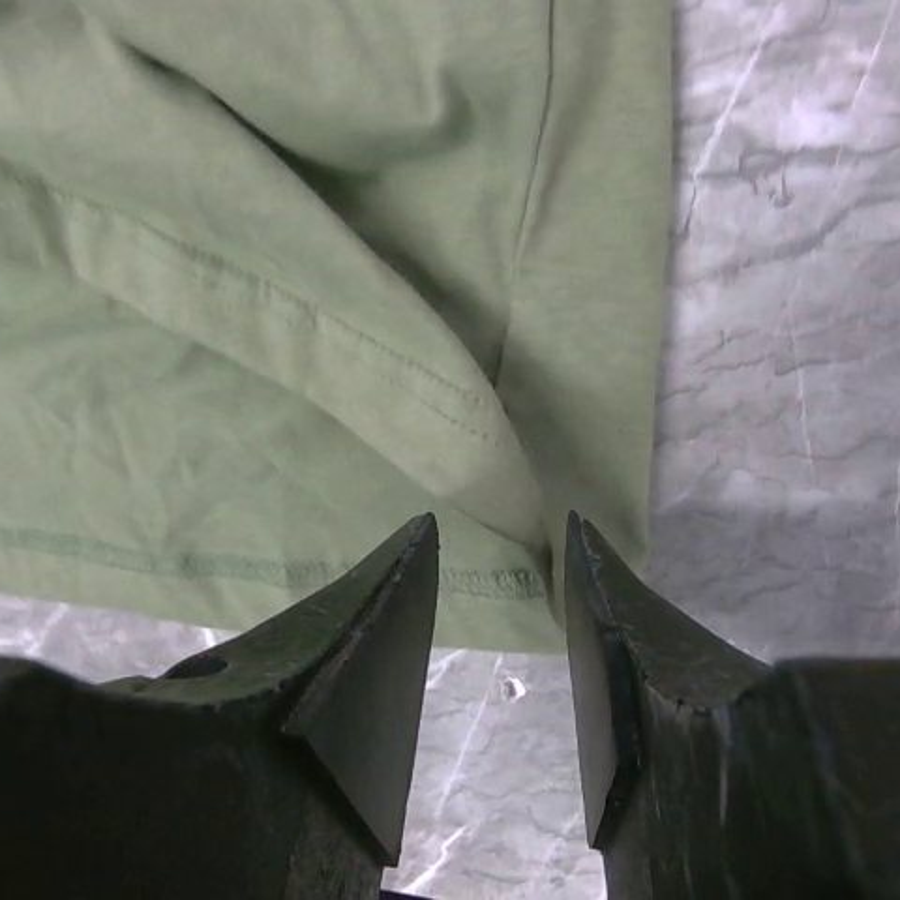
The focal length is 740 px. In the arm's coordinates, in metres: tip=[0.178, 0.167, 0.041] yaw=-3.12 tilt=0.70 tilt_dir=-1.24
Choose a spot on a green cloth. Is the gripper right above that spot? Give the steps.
Green cloth: pixel (282, 276)
Going straight down, the gripper lands at: (521, 512)
Error right in the picture ≈ -0.054 m
Error up in the picture ≈ 0.052 m
Picture right, in the arm's axes = (cos(yaw), sin(yaw)) = (cos(-3.12), sin(-3.12)) = (-1.000, -0.022)
Picture up, in the arm's axes = (-sin(yaw), cos(yaw)) = (0.022, -1.000)
Move = error right × picture right + error up × picture up = -0.054 × (-1.000, -0.022) + 0.052 × (0.022, -1.000) = (0.055, -0.051) m
New position = tip + move = (0.178, 0.167) + (0.055, -0.051) = (0.233, 0.116) m
Distance to move = √(0.055² + (-0.051)²) = 0.075 m
Lined up (within 0.02 m)? 0.075 ≥ 0.02, so no
